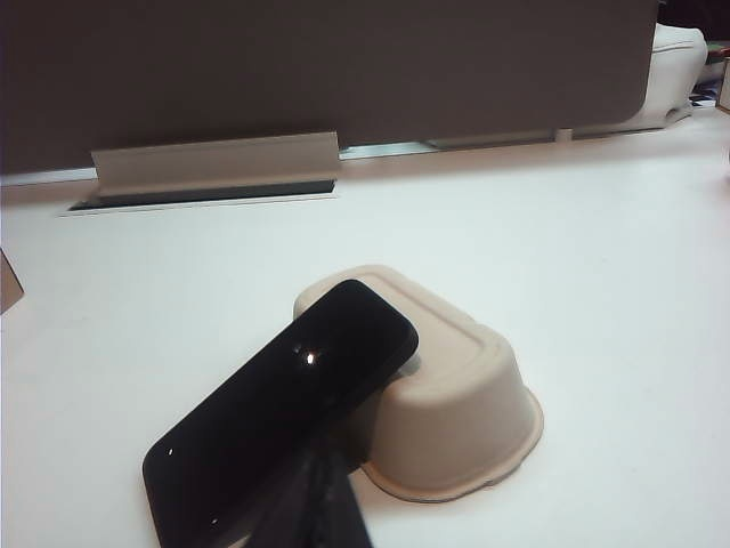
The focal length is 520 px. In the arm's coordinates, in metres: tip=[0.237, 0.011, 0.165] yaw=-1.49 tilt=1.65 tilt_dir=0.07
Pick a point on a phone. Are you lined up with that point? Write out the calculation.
Phone: pixel (211, 473)
Where the gripper would land if it went straight down: below the image
Gap right in the image ≈ -0.086 m
Gap up in the image ≈ 0.122 m
Image right, in the arm's axes = (cos(yaw), sin(yaw)) = (cos(-1.49), sin(-1.49)) = (0.081, -0.997)
Image up, in the arm's axes = (-sin(yaw), cos(yaw)) = (0.997, 0.081)
Move = gap right × image right + gap up × image up = -0.086 × (0.081, -0.997) + 0.122 × (0.997, 0.081) = (0.115, 0.096) m
Goal = tip + move = (0.237, 0.011) + (0.115, 0.096) = (0.352, 0.107) m
Distance to move = √(0.115² + 0.096²) = 0.150 m
Lined up (within 0.02 m)? 0.150 ≥ 0.02, so no
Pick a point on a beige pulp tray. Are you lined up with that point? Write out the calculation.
Beige pulp tray: pixel (452, 425)
Where the gripper would land if it went straight down: below the image
Gap right in the image ≈ 0.038 m
Gap up in the image ≈ 0.131 m
Image right, in the arm's axes = (cos(yaw), sin(yaw)) = (cos(-1.49), sin(-1.49)) = (0.081, -0.997)
Image up, in the arm's axes = (-sin(yaw), cos(yaw)) = (0.997, 0.081)
Move = gap right × image right + gap up × image up = 0.038 × (0.081, -0.997) + 0.131 × (0.997, 0.081) = (0.134, -0.027) m
Goal = tip + move = (0.237, 0.011) + (0.134, -0.027) = (0.371, -0.016) m
Distance to move = √(0.134² + (-0.027)²) = 0.137 m
Lined up (within 0.02 m)? 0.137 ≥ 0.02, so no
